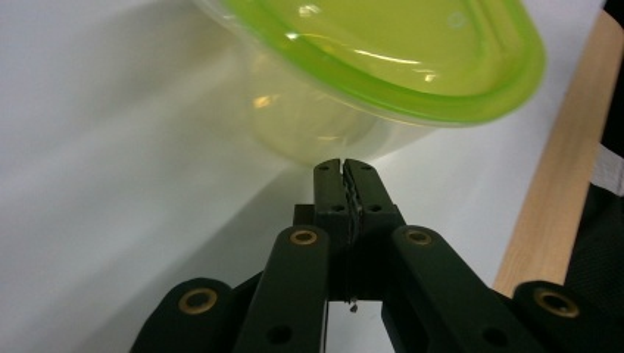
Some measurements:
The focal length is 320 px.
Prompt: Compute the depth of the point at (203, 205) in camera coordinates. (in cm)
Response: 10.9 centimetres

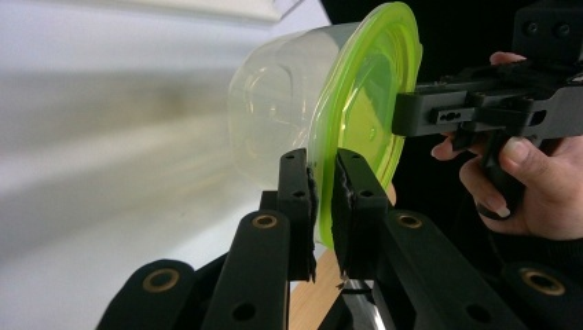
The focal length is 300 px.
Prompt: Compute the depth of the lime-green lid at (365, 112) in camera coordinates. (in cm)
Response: 15.9 centimetres

